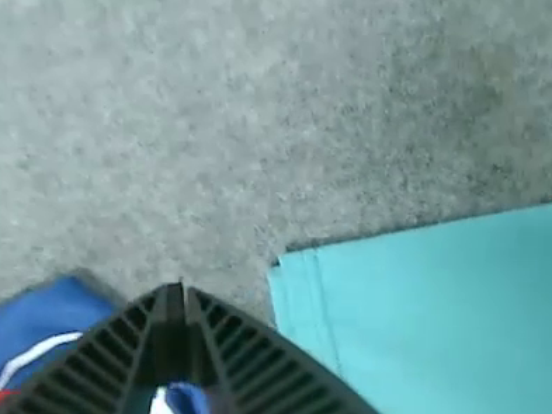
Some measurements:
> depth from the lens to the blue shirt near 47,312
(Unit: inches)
12.7 inches
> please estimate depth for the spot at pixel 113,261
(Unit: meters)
0.347 meters
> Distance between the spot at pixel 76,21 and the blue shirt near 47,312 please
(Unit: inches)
7.1 inches
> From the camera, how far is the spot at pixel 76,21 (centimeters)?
38.3 centimeters
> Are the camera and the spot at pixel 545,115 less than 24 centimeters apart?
no
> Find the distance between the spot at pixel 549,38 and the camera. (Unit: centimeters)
32.1 centimeters
